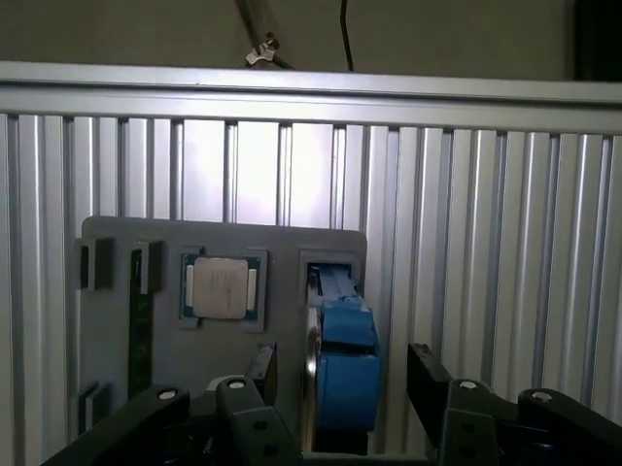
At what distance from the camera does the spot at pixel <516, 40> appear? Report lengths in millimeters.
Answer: Relative to the camera, the spot at pixel <516, 40> sits at a depth of 1002 millimeters.
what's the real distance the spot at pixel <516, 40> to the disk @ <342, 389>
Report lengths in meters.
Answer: Measured in 3D, the distance from the spot at pixel <516, 40> to the disk @ <342, 389> is 1.171 meters.
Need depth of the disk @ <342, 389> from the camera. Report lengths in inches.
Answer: The z-distance from the camera to the disk @ <342, 389> is 5.1 inches.
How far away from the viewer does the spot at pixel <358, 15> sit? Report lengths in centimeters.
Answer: Relative to the camera, the spot at pixel <358, 15> sits at a depth of 98.8 centimeters.
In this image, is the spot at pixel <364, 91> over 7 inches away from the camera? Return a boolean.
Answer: True
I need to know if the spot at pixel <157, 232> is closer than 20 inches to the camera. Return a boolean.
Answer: True
